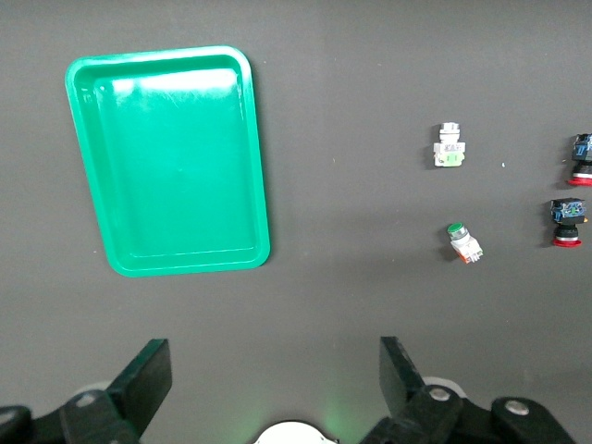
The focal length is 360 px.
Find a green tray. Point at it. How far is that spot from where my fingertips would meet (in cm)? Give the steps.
Where the fingertips would meet: at (276, 361), depth: about 16.4 cm
Green tray: at (165, 119), depth: about 54.1 cm
Ahead = object depth - fingertip depth = 54.1 - 16.4 = 37.7 cm
Right of the fingertips: about -19.2 cm
Down from the fingertips: about -22.3 cm
Straight-line distance = sqrt(ahead^2 + right^2 + down^2) = sqrt(37.7^2 + (-19.2)^2 + (-22.3)^2) = 47.8 cm
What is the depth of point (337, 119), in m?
0.542
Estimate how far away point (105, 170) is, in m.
0.552
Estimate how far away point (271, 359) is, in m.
0.660
